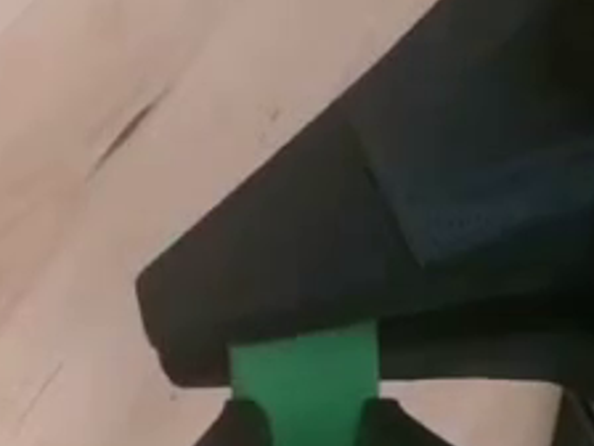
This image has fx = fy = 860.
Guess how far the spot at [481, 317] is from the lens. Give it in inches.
Approximately 4.7in.

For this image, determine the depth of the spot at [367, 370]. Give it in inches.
It's 4.2in away.

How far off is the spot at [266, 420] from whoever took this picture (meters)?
Roughly 0.100m from the viewpoint.

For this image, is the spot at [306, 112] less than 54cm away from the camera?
yes

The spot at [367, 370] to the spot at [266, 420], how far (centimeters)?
I'd say 1.4cm.

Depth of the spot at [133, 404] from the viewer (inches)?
The camera is 10.1in from the spot at [133, 404].

